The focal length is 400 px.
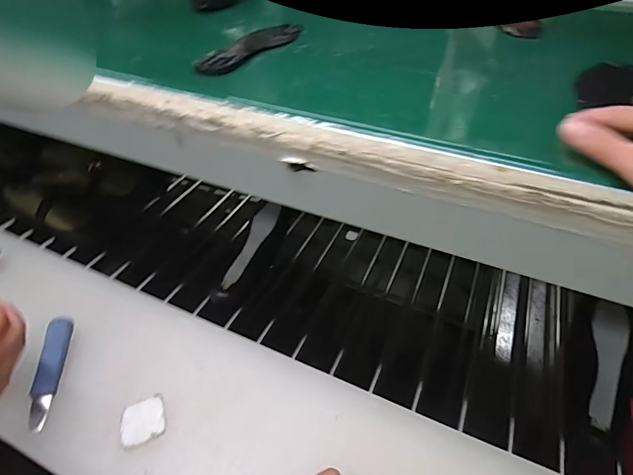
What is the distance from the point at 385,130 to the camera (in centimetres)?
39.8

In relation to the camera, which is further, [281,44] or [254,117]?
[281,44]

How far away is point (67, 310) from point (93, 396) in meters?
0.16

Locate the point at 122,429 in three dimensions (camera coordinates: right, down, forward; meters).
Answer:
(-0.234, 0.231, 0.482)

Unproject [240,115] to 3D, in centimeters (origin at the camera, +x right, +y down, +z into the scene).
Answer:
(-7.8, -12.6, 41.3)

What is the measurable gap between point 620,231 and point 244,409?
0.44 meters

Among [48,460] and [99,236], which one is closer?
[48,460]

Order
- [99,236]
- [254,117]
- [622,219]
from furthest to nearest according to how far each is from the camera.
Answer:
[99,236] → [254,117] → [622,219]

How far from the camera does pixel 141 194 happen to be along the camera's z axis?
0.84 meters

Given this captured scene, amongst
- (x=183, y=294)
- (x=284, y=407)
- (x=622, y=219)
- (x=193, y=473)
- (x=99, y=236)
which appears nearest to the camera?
(x=622, y=219)

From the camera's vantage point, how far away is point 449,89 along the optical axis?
0.48 metres

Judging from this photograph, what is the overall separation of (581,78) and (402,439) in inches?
19.75

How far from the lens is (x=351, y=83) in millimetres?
498

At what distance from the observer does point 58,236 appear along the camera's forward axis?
0.81 m

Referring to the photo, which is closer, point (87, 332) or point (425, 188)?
point (425, 188)

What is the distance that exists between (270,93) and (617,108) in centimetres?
34.4

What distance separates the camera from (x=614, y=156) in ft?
1.04

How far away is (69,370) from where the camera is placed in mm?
537

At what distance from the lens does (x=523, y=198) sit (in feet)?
1.02

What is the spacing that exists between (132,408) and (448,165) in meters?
0.47

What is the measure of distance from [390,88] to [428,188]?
7.78 inches

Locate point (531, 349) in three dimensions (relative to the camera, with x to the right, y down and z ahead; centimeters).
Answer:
(47.9, 24.9, 89.3)

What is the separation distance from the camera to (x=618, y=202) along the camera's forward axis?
302 millimetres
